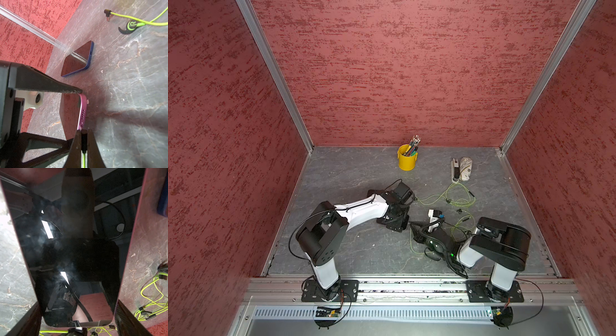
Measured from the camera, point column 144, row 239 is 11.5 cm away.
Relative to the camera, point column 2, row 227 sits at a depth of 6.6 cm.
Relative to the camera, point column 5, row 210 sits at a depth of 6.0 cm.
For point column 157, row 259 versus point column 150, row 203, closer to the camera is point column 150, row 203.
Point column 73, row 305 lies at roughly 8.8 cm from the camera.
